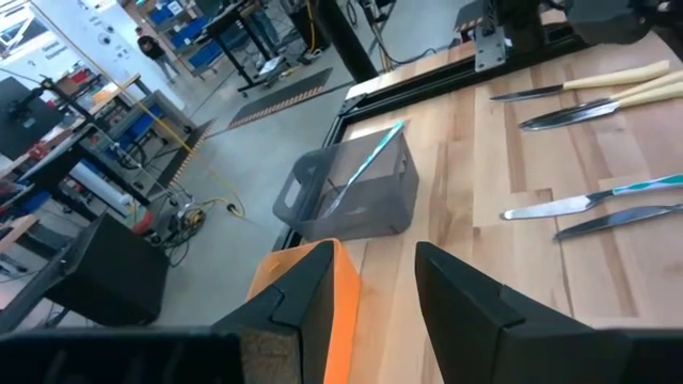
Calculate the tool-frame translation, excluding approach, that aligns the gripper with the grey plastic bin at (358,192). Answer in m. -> 0.007 m to the right, 0.105 m down
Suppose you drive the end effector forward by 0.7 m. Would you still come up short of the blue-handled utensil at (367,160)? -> no
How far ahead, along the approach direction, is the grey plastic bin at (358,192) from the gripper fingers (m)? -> ~0.356 m
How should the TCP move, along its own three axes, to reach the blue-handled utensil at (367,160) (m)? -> 0.022 m to the right, 0.069 m down, 0.394 m forward
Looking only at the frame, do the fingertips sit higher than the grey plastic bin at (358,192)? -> no
